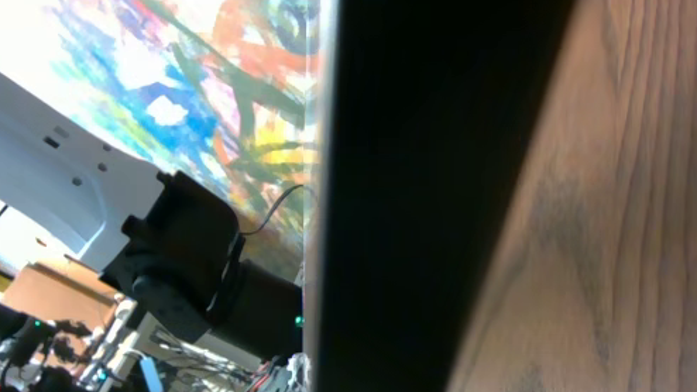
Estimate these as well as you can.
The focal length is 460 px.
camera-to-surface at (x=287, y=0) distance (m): 0.816
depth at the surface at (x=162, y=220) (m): 0.294
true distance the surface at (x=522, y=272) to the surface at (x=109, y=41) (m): 1.134
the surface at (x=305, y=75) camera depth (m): 0.951
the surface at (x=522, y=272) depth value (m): 0.227
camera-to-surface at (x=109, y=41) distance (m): 1.066
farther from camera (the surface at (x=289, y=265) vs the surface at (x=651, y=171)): surface at (x=289, y=265)
